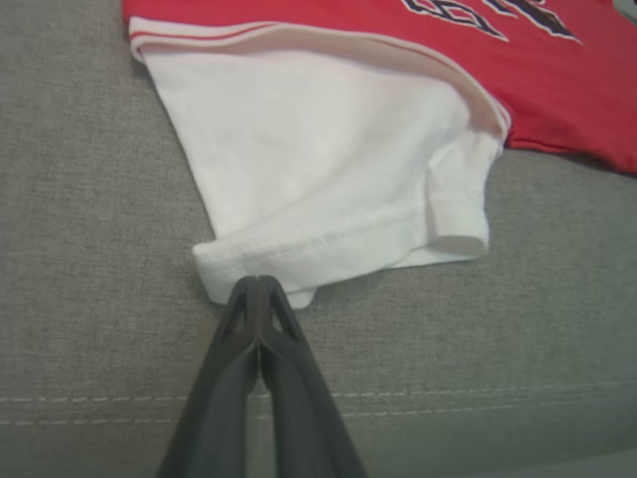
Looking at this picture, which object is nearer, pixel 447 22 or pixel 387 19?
pixel 387 19

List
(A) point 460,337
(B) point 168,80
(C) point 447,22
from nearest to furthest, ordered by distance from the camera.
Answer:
1. (B) point 168,80
2. (A) point 460,337
3. (C) point 447,22

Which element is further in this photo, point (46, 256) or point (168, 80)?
point (168, 80)

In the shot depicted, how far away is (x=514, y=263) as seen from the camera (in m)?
0.162

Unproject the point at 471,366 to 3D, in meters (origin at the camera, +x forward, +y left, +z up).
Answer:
(0.141, -0.058, -0.049)

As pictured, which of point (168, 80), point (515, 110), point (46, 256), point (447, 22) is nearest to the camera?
point (46, 256)

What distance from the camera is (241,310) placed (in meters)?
0.089

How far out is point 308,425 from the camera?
6.1 centimetres

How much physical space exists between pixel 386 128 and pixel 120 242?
3.87 inches

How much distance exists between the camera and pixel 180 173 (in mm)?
116

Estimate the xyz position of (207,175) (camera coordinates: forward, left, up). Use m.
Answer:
(0.116, 0.037, 0.021)

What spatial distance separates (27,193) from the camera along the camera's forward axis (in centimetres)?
9.5

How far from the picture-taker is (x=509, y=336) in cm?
15.2

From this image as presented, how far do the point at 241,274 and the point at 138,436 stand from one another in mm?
55

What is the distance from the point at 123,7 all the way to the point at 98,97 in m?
0.038

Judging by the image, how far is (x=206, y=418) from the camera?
0.058 meters

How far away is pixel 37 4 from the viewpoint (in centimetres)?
12.0

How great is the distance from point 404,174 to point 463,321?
6.3cm

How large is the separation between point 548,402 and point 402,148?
12.1 cm

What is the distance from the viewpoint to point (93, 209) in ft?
0.331

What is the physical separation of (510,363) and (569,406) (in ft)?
0.124

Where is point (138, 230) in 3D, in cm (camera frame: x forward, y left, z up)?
(10.4, 5.6, 0.3)
